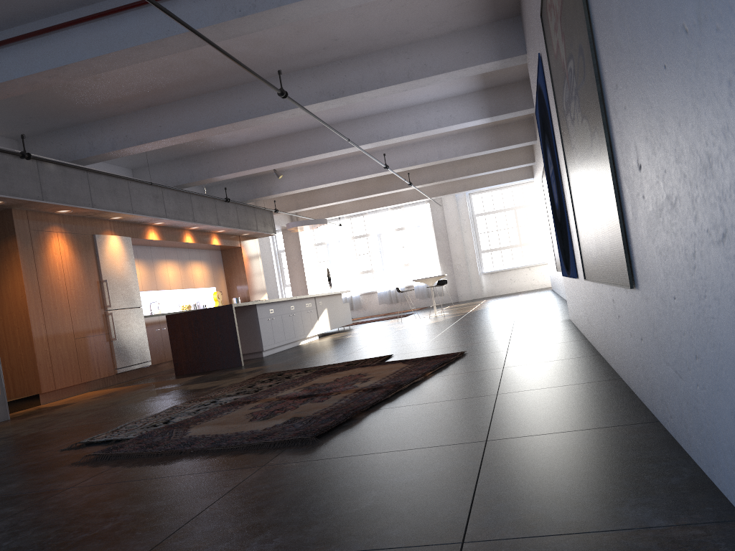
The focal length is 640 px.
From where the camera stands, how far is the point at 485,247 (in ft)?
74.7

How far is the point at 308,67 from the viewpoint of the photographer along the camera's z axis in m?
8.70

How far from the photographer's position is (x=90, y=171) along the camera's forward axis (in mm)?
9491

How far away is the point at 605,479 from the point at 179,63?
749cm

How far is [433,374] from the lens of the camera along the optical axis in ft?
17.4

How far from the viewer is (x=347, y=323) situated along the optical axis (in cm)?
1585

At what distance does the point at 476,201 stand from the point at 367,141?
462 inches

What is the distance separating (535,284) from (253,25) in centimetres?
1760

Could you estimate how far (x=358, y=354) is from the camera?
8326mm

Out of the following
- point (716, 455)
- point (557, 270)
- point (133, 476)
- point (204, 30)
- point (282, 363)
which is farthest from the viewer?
point (557, 270)

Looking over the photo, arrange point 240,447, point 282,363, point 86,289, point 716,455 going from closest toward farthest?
1. point 716,455
2. point 240,447
3. point 282,363
4. point 86,289

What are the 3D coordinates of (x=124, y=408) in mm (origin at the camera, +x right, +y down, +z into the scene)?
(-2808, 1240, 6611)

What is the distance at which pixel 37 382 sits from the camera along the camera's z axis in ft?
28.4

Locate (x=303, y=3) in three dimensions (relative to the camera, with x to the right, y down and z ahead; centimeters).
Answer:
(-83, -261, 580)

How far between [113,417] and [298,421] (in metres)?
2.96

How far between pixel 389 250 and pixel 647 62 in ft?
69.9

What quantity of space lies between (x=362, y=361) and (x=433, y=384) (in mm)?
2517

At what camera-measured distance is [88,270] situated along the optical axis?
32.7 ft

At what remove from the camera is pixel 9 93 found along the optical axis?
264 inches

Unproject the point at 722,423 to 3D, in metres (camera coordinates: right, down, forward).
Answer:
(0.90, 0.37, 1.74)

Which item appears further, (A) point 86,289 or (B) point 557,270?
(B) point 557,270

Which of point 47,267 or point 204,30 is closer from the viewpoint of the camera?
point 204,30
